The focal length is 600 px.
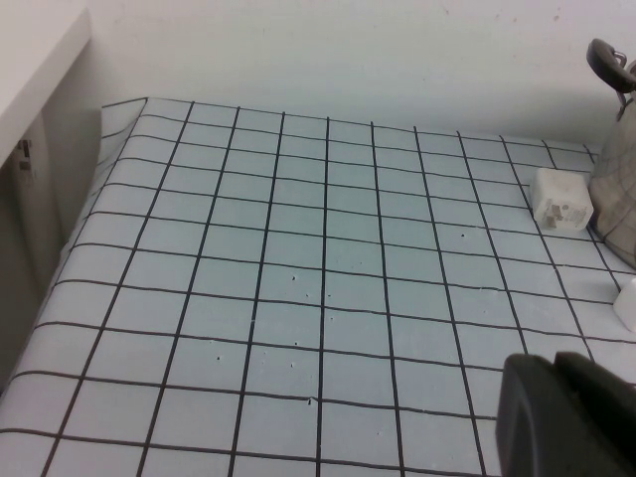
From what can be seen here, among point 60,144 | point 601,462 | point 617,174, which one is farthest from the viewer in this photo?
point 60,144

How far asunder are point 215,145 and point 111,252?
18.7 centimetres

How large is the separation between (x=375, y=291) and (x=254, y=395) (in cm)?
13.6

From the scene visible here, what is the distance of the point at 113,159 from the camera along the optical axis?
0.581m

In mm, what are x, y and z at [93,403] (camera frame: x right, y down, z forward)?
(-133, 96, 366)

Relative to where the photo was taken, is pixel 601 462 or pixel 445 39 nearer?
pixel 601 462

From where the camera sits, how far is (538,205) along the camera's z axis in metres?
0.575

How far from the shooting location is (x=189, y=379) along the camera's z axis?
0.388 m

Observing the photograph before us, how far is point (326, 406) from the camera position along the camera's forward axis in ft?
1.256

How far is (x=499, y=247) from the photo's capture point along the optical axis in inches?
20.99

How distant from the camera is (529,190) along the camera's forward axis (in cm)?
61.4

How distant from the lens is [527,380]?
0.099 m

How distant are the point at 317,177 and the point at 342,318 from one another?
18.9cm

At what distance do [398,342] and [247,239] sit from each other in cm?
15.5

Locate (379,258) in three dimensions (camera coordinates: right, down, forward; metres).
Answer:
(0.055, 0.010, 0.502)

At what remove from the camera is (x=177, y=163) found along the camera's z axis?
581mm

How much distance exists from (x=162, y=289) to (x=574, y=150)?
0.500 m

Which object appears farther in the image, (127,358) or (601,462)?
(127,358)

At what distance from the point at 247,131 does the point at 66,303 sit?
0.290 meters

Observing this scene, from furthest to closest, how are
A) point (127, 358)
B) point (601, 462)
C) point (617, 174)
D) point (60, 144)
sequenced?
point (60, 144)
point (617, 174)
point (127, 358)
point (601, 462)

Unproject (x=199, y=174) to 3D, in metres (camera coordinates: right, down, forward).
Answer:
(-0.109, -0.069, 0.570)

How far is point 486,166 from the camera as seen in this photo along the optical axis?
641 millimetres

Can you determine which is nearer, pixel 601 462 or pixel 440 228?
pixel 601 462
